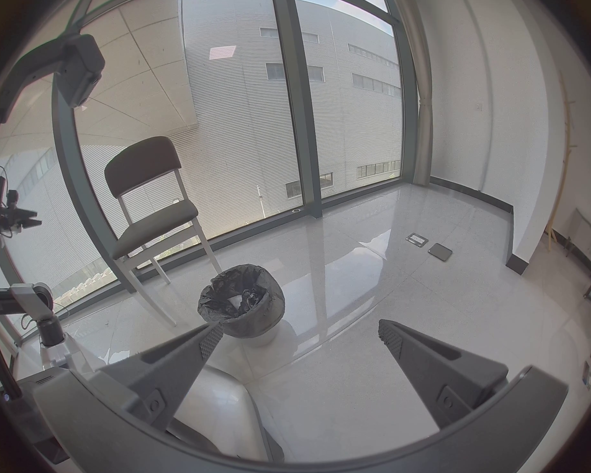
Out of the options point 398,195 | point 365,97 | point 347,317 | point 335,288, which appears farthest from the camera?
point 398,195

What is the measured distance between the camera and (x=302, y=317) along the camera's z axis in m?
0.635

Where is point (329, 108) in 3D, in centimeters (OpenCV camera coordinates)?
(26.8, -102.9, 112.9)

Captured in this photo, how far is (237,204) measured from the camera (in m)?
1.166

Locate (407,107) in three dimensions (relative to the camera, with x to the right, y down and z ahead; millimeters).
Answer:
(1295, -1523, 1409)

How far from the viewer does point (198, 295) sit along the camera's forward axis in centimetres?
77.3

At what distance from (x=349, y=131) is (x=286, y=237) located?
1111mm

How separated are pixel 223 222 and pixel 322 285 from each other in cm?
84.7

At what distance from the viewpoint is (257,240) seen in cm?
114.7

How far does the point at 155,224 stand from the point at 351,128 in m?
1.598

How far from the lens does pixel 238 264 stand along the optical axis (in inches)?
37.73

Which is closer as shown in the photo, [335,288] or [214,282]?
[214,282]

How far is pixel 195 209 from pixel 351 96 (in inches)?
60.18

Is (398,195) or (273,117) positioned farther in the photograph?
(398,195)

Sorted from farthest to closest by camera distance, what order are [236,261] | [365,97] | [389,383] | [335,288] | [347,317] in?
[365,97]
[236,261]
[335,288]
[347,317]
[389,383]

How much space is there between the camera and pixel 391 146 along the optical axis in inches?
64.60

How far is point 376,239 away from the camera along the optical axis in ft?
3.247

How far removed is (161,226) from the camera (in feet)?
1.590

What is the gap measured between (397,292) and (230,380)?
2.325ft

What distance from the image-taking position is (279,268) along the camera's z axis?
0.887 m

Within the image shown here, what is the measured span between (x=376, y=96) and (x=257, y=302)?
199.3 centimetres

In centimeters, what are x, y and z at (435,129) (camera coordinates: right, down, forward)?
(171.0, -133.6, 143.4)
